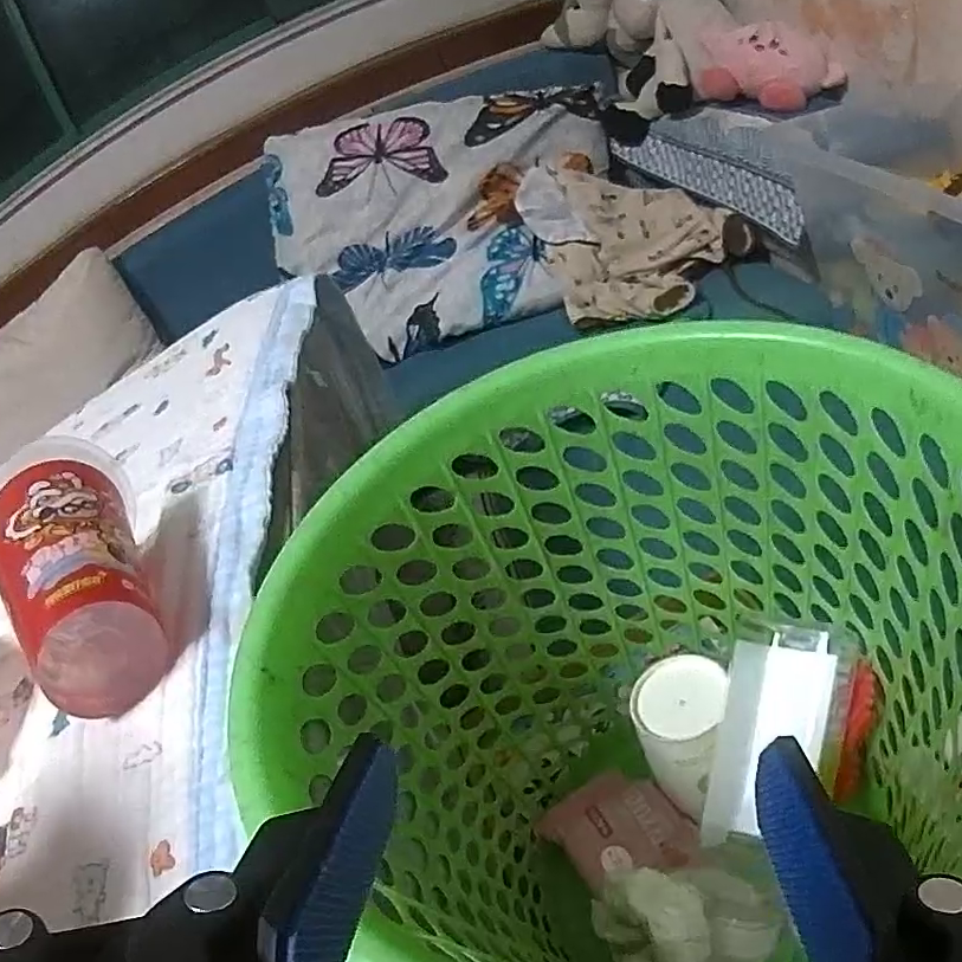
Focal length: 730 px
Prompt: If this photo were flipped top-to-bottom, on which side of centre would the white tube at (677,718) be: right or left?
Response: right

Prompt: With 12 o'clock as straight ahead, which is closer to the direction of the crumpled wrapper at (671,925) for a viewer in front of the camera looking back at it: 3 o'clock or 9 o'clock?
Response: 9 o'clock

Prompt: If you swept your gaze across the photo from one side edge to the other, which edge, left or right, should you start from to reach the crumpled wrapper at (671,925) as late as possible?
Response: left

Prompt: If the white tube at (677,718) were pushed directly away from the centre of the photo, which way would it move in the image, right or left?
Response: right

